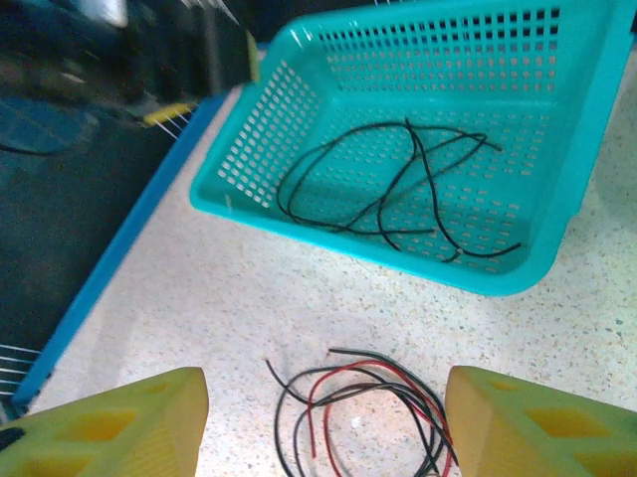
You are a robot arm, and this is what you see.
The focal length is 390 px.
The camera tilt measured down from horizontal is 51°.
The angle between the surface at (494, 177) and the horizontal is 4°.
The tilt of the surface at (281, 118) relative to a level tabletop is 77°.
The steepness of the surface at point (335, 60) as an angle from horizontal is 78°.
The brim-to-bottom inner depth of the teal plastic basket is 10.3 cm.
